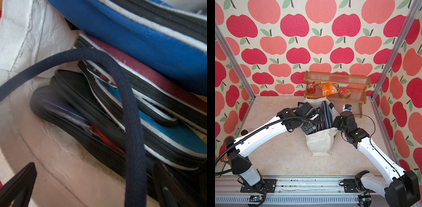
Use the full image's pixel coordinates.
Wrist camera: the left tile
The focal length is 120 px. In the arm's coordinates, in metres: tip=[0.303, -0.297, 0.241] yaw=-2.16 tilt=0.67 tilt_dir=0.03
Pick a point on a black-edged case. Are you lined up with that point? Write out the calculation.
Black-edged case: at (77, 86)
Going straight down, the gripper lands at: (110, 147)
Offset right in the image ≈ -0.053 m
Offset up in the image ≈ 0.078 m
Image right, in the arm's axes = (cos(yaw), sin(yaw)) = (cos(-2.16), sin(-2.16)) = (-0.556, -0.831)
Image up, in the arm's axes = (-sin(yaw), cos(yaw)) = (0.831, -0.556)
Move = offset right * image right + offset up * image up = -0.053 * (-0.556, -0.831) + 0.078 * (0.831, -0.556) = (0.094, 0.001) m
Goal = tip + move = (0.303, -0.297) + (0.094, 0.001) = (0.397, -0.296) m
Length of the move = sqrt(0.094^2 + 0.001^2) = 0.094 m
Lined up (within 0.02 m)? 0.094 >= 0.02, so no
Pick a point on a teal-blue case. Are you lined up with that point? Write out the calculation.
Teal-blue case: at (176, 139)
Going straight down, the gripper lands at: (110, 147)
Offset right in the image ≈ 0.068 m
Offset up in the image ≈ 0.015 m
Image right, in the arm's axes = (cos(yaw), sin(yaw)) = (cos(-2.16), sin(-2.16)) = (-0.556, -0.831)
Image up, in the arm's axes = (-sin(yaw), cos(yaw)) = (0.831, -0.556)
Move = offset right * image right + offset up * image up = 0.068 * (-0.556, -0.831) + 0.015 * (0.831, -0.556) = (-0.025, -0.065) m
Goal = tip + move = (0.303, -0.297) + (-0.025, -0.065) = (0.278, -0.362) m
Length of the move = sqrt((-0.025)^2 + (-0.065)^2) = 0.070 m
Lined up (within 0.02 m)? 0.070 >= 0.02, so no
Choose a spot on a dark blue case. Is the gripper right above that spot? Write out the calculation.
Dark blue case: at (153, 53)
Going straight down, the gripper lands at: (110, 147)
Offset right in the image ≈ 0.048 m
Offset up in the image ≈ 0.094 m
Image right, in the arm's axes = (cos(yaw), sin(yaw)) = (cos(-2.16), sin(-2.16)) = (-0.556, -0.831)
Image up, in the arm's axes = (-sin(yaw), cos(yaw)) = (0.831, -0.556)
Move = offset right * image right + offset up * image up = 0.048 * (-0.556, -0.831) + 0.094 * (0.831, -0.556) = (0.051, -0.092) m
Goal = tip + move = (0.303, -0.297) + (0.051, -0.092) = (0.354, -0.389) m
Length of the move = sqrt(0.051^2 + (-0.092)^2) = 0.105 m
Lined up (within 0.02 m)? 0.105 >= 0.02, so no
